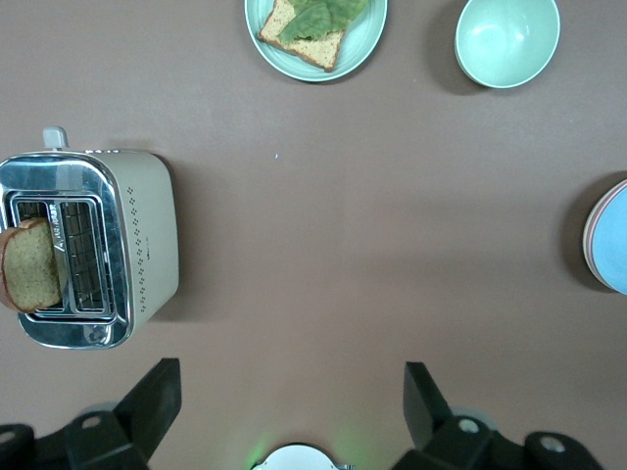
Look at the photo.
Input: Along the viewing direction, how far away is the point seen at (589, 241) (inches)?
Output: Around 22.9 inches.
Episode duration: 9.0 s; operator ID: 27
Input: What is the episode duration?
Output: 9.0 s
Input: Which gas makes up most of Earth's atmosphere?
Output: Nitrogen
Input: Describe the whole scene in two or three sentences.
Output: A toaster with a slice of bread in it stands at the left of a plain grey-brown surface. A pale green plate with bread and a green leaf is at the top, next to an empty bowl of a similar colour, and a round blue-topped item is at the right edge. Two black gripper fingers reach in from the bottom.
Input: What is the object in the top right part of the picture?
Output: It is an empty pale green bowl.
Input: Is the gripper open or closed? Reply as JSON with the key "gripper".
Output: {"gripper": "open"}
